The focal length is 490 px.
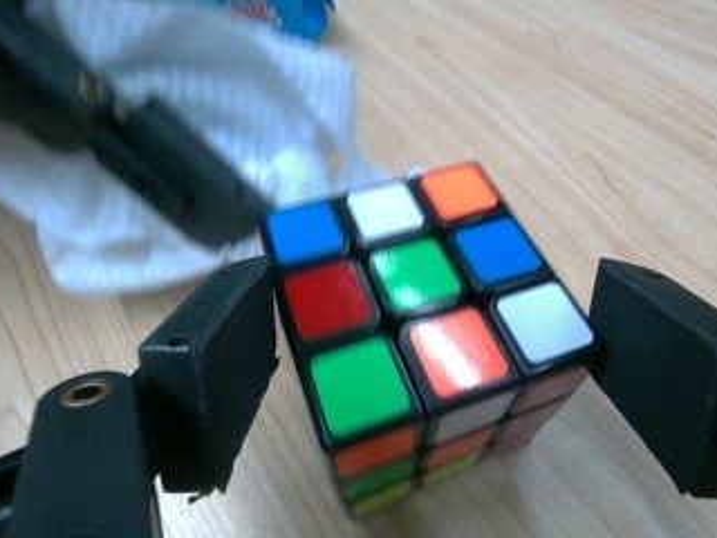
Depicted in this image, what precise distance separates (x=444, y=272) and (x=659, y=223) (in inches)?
5.32

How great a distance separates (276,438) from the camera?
135 millimetres

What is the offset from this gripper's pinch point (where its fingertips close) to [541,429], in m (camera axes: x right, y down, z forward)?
(0.037, 0.036, 0.022)

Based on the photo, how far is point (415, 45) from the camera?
0.846 ft

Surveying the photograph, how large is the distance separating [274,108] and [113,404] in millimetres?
83

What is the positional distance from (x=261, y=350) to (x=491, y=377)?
0.039 metres

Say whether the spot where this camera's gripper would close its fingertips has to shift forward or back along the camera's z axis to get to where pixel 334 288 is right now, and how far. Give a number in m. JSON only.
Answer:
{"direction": "back", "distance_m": 0.027}

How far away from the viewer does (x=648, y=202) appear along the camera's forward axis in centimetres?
18.4

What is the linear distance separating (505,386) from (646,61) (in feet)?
0.800

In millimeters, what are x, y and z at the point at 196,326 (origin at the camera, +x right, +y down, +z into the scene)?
(-22, 8, 68)

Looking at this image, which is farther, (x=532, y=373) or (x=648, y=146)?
(x=648, y=146)

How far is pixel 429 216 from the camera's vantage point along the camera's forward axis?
0.093m

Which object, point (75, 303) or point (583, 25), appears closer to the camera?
point (75, 303)

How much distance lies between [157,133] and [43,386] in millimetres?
90

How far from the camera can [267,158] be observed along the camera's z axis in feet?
0.403

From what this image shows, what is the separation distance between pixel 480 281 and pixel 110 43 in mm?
94

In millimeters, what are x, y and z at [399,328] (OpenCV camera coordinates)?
(7, 10, 81)

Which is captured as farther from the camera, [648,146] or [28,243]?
[648,146]

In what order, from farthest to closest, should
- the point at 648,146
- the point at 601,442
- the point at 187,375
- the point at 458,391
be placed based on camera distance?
the point at 648,146, the point at 601,442, the point at 458,391, the point at 187,375

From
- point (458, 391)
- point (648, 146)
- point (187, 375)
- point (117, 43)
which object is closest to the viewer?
point (187, 375)

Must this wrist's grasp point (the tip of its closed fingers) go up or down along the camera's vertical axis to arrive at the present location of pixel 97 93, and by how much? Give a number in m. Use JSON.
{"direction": "up", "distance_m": 0.045}

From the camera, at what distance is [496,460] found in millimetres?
129

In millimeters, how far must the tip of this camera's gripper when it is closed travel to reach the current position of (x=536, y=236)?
84

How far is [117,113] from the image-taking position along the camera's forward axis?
107 millimetres

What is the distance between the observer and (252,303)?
8.0 cm

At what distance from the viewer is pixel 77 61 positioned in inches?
4.01

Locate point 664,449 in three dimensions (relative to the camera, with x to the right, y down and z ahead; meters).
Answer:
(0.047, 0.028, 0.073)
